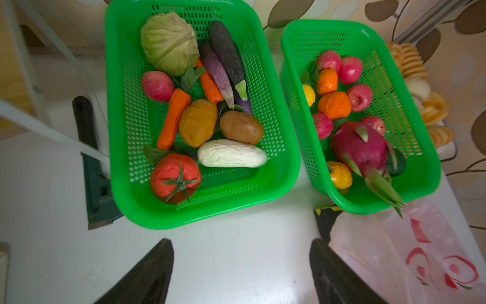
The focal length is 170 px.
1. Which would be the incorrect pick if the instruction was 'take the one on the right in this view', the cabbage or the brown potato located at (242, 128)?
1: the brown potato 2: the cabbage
2
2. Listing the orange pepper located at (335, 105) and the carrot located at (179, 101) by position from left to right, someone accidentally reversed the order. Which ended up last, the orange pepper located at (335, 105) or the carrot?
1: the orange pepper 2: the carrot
2
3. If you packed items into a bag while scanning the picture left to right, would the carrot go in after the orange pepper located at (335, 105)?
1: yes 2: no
2
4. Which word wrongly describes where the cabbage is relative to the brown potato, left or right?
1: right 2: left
1
